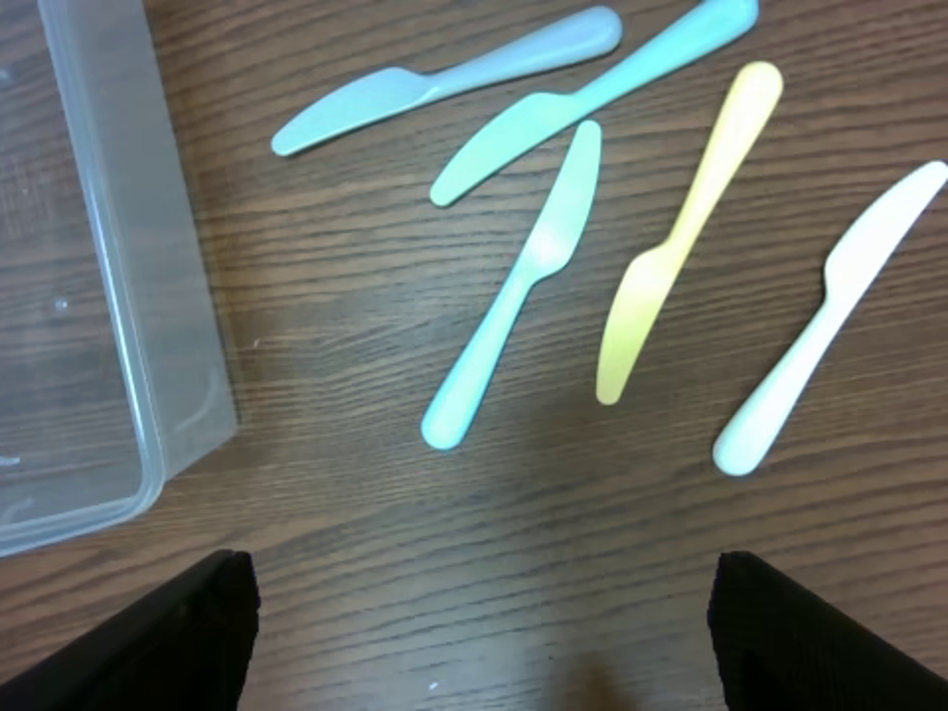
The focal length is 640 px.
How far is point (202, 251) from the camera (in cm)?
32.3
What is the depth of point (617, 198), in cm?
30.7
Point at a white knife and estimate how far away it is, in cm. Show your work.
Location: (869, 239)
Opposite edges: (721, 470), (920, 169)
Size in the image = √((920 - 721)² + (470 - 169)²) = 361 px
True size ≈ 16.8 cm
Distance from the camera = focal length × true size / size in the image = 640 × 16.8 / 361 = 29.8 cm
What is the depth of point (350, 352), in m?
0.323
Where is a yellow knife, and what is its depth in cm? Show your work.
Location: (757, 85)
Opposite edges: (597, 382), (767, 64)
Size in the image = √((767 - 597)² + (382 - 64)²) = 361 px
True size ≈ 16.7 cm
Distance from the camera = focal length × true size / size in the image = 640 × 16.7 / 361 = 29.6 cm
